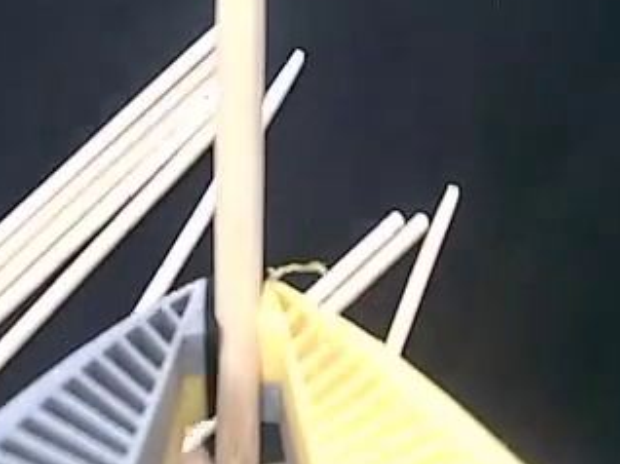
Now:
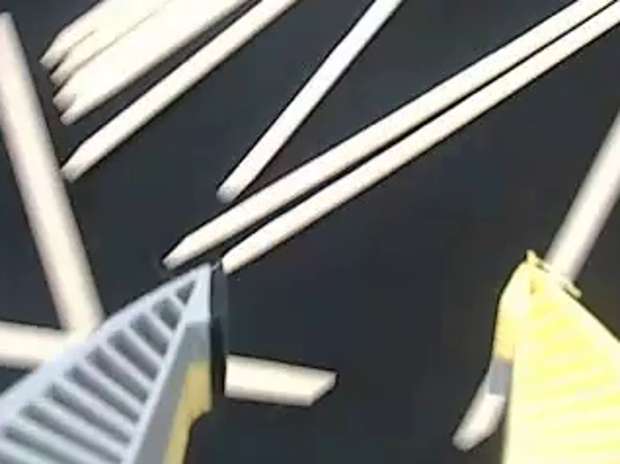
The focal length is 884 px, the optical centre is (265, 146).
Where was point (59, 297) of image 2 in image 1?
out of view
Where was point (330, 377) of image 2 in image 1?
out of view
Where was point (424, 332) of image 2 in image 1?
out of view
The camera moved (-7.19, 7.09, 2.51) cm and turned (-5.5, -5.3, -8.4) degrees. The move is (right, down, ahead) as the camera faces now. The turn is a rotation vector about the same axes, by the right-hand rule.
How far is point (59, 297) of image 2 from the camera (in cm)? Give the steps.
In image 1: out of view, so can't triangulate
Depth ≈ 25.7 cm
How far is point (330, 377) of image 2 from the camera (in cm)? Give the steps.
In image 1: out of view, so can't triangulate
Depth ≈ 25.4 cm
